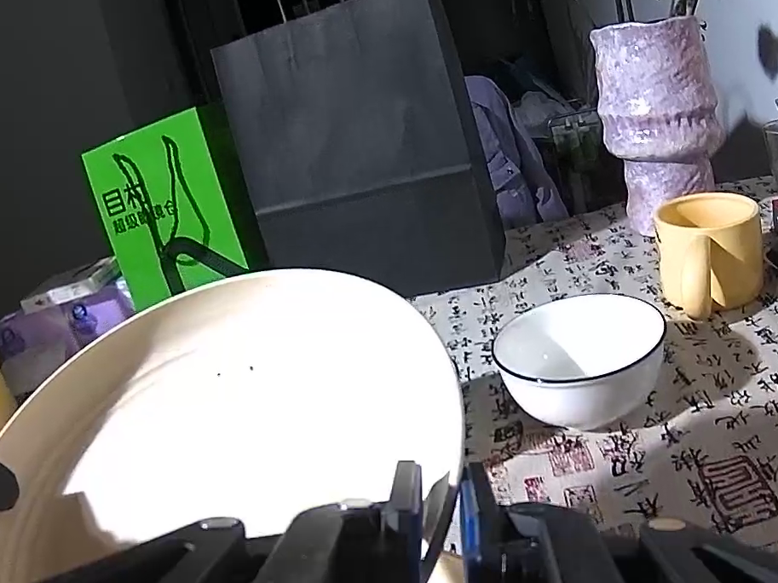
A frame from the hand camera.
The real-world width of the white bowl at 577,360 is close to 11.0cm.
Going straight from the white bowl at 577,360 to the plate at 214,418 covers 30.5cm.
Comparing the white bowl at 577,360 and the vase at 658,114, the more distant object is the vase.
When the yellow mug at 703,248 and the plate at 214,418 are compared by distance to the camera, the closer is the plate.
